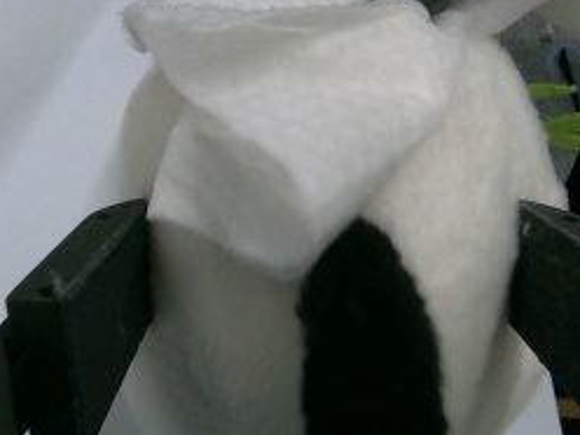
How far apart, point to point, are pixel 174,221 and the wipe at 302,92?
About 1.2 inches
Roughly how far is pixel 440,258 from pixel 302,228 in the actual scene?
About 1.0 inches
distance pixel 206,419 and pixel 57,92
About 8.5 inches
